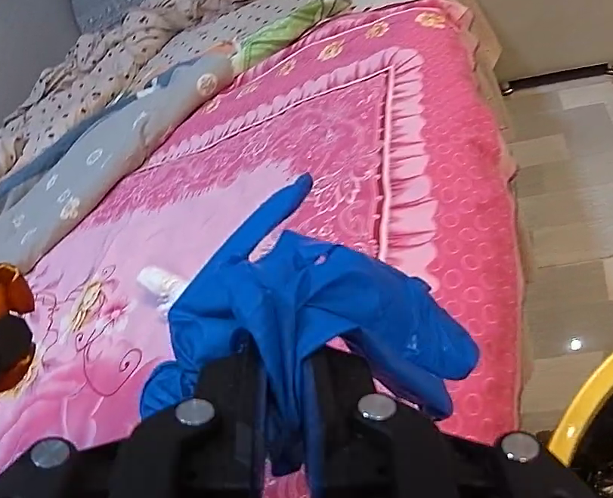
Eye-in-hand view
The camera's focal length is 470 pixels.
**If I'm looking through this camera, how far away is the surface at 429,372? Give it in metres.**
0.124 metres

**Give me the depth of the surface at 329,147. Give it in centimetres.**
51.7 centimetres

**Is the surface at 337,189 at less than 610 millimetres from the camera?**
yes

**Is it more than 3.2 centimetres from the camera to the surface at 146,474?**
yes

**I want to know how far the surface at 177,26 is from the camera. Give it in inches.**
66.1 inches

